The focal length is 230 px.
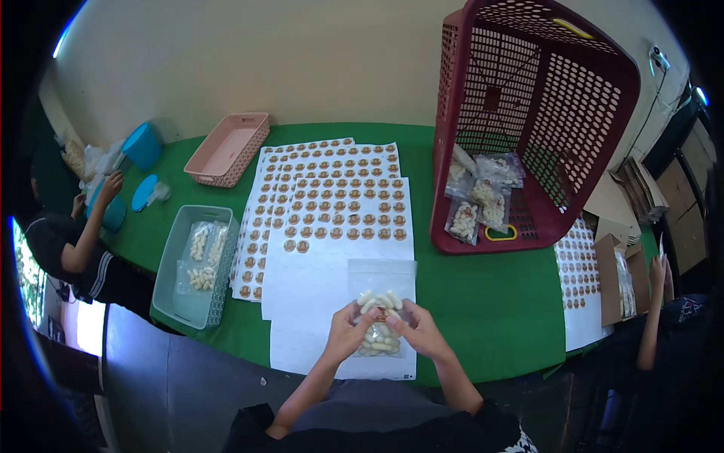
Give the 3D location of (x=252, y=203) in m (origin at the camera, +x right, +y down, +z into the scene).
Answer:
(-0.335, -0.047, 0.613)

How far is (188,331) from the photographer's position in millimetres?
416

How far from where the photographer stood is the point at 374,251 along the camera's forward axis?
1.781 ft

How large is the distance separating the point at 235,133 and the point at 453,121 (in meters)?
0.828

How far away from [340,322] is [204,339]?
43.0 cm

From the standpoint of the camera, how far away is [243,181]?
662 mm

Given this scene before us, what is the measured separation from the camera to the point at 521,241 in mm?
528

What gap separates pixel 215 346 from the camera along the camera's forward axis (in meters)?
0.445

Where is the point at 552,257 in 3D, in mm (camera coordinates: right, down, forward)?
(529, 110, 502)

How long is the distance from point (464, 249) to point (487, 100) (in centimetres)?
41.2

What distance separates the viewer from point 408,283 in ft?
1.083

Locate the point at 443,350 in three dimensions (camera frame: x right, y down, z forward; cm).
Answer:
(11.2, 19.3, 28.8)

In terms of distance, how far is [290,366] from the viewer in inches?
16.14

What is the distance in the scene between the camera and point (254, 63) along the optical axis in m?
1.490

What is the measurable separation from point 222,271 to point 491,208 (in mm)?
710

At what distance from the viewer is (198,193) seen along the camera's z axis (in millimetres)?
664
